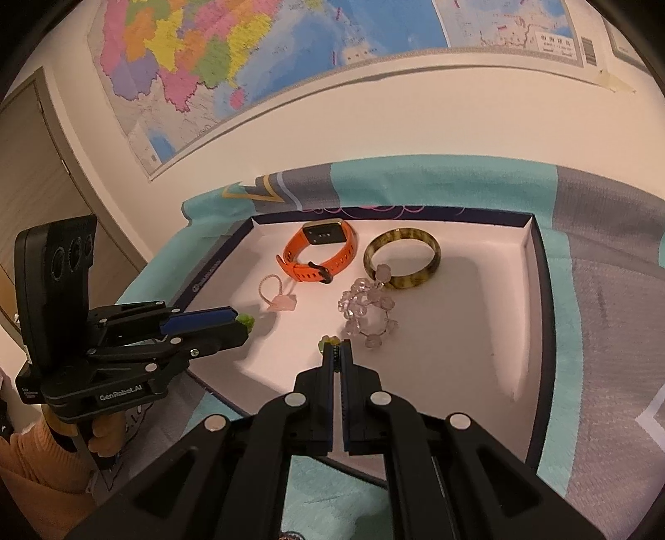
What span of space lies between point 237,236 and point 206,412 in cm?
19.9

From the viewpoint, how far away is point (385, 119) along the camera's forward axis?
222mm

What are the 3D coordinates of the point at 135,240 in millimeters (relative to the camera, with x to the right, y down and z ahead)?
(-1105, -261, 1085)

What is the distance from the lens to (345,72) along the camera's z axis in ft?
0.638

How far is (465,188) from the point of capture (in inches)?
8.49

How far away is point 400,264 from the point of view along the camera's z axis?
195 mm

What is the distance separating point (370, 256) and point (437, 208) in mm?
68

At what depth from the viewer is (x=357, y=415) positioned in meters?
0.075

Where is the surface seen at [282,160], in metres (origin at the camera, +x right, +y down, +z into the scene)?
(-0.073, -0.181, 0.326)

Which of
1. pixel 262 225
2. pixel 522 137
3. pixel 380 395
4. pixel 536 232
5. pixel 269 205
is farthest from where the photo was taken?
pixel 269 205

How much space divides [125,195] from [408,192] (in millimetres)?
1145

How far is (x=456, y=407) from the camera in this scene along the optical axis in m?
0.113

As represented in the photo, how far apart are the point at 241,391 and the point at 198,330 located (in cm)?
5.8

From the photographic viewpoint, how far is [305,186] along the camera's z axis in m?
0.317

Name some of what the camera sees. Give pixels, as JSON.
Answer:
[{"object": "clear bead bracelet", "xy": [368, 312]}]

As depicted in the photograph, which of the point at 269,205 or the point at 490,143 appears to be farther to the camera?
the point at 269,205

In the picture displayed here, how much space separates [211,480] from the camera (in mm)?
46

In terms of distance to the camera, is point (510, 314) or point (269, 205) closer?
point (510, 314)
